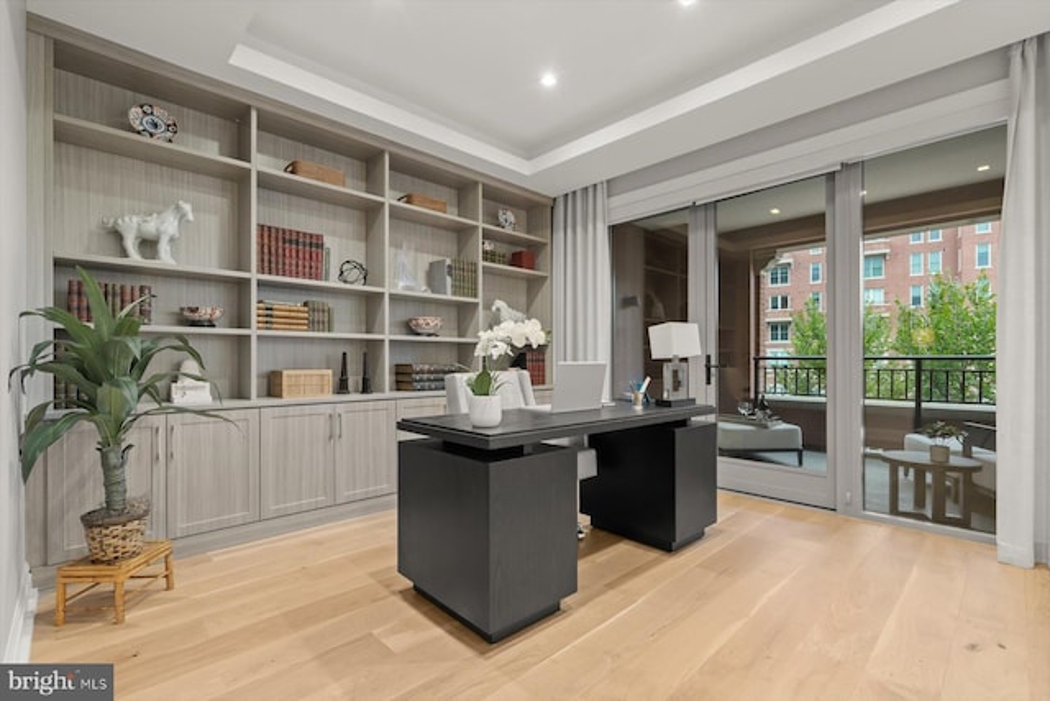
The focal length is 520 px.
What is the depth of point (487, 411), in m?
2.088
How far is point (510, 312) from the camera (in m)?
4.520
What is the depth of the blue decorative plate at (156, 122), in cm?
292.2
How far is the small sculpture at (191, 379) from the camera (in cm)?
301.4
